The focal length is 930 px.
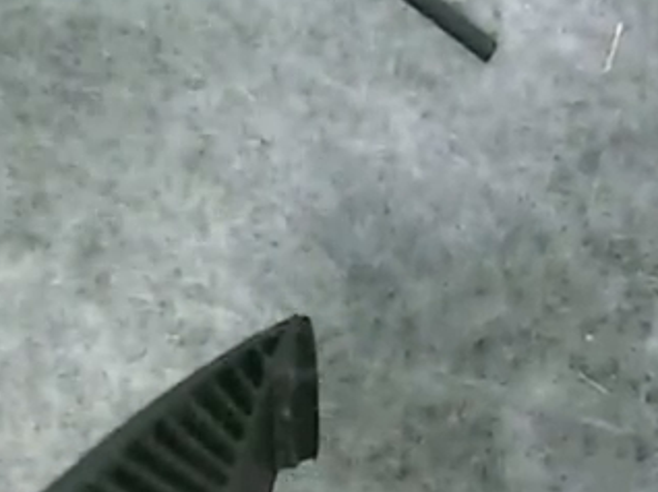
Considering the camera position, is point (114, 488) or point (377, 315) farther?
point (377, 315)

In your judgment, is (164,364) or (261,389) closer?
(261,389)

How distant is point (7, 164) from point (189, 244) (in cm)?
2.8

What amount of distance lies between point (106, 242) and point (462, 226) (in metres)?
0.052

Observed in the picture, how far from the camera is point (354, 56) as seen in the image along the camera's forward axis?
0.137 m

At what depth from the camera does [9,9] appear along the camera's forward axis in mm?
135

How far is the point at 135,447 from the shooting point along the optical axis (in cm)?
9.9

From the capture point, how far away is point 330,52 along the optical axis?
0.137 meters

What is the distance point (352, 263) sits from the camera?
0.451 ft

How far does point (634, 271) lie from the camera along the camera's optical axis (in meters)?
0.139

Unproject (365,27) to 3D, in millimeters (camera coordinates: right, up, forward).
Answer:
(5, 32, 137)

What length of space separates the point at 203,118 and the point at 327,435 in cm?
5.0

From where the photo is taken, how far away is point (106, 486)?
93mm

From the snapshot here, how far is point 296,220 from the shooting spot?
5.40 inches

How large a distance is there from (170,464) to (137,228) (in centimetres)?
4.8

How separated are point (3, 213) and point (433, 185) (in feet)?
0.202

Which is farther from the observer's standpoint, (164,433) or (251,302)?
(251,302)

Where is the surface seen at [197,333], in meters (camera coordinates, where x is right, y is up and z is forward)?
(-0.019, -0.013, 0.137)

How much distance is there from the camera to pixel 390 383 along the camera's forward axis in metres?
0.138

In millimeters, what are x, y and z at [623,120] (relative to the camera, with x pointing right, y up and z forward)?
(45, 19, 138)

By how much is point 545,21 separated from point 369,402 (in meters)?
0.063
